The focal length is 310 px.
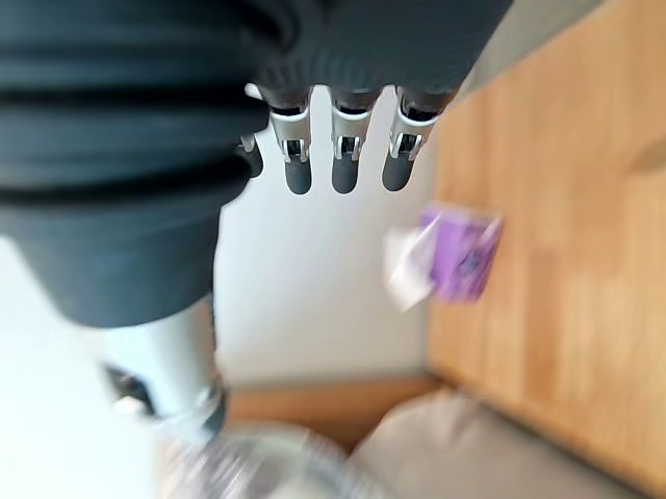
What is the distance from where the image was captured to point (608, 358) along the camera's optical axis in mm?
326

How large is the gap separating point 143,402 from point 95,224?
0.097 m

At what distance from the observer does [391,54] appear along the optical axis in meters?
0.061

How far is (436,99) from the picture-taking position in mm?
108

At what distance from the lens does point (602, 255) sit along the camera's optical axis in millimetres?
332

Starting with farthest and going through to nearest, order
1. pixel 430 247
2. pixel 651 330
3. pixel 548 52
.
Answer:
1. pixel 430 247
2. pixel 548 52
3. pixel 651 330

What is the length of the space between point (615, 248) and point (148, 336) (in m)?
0.414

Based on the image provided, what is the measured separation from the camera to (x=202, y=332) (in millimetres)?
109

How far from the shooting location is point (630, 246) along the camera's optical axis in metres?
0.302

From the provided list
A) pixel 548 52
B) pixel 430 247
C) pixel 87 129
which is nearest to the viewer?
pixel 87 129

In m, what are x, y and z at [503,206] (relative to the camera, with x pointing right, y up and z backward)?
(0.274, 0.085, -0.484)

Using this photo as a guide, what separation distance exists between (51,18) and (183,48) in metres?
0.015

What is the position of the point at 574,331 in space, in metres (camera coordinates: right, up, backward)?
(0.293, -0.081, -0.367)

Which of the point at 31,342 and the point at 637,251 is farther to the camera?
the point at 31,342

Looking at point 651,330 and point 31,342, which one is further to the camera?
point 31,342

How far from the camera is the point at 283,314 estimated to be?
2.195 feet

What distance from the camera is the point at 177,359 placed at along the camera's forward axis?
0.108m

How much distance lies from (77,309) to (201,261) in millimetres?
35

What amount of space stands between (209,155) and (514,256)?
50.3 cm

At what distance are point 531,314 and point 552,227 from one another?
0.123 meters

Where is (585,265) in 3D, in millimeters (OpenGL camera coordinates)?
(292, -4, -352)

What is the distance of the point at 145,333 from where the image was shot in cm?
9.4

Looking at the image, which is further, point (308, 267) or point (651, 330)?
point (308, 267)
